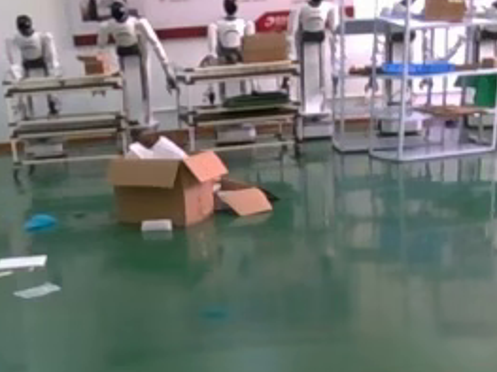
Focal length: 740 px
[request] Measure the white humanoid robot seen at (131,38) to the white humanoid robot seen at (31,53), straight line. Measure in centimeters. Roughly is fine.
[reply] 95
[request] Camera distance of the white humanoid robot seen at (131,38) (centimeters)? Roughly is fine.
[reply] 697
